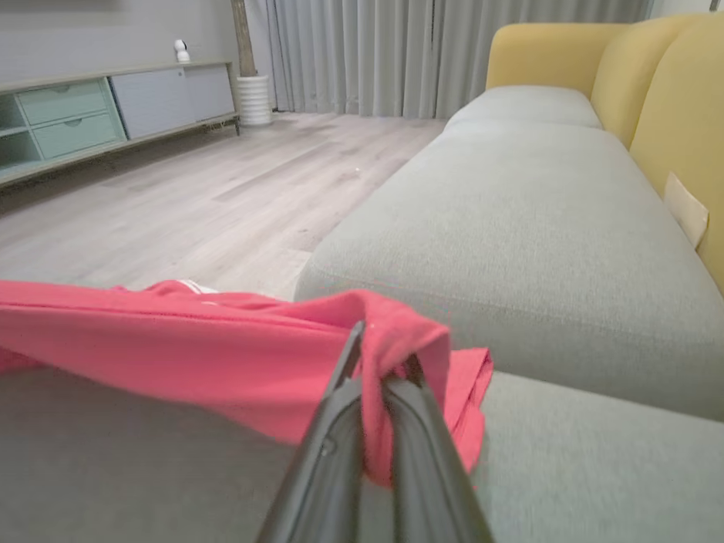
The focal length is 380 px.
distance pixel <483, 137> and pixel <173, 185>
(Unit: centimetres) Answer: 158.5 cm
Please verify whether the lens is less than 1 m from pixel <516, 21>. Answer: no
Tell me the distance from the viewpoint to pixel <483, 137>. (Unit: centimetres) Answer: 105.3 cm
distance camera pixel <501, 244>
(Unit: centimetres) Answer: 51.1 cm
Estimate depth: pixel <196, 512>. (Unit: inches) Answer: 7.7 in
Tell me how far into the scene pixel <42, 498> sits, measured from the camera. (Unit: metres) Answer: 0.204 m
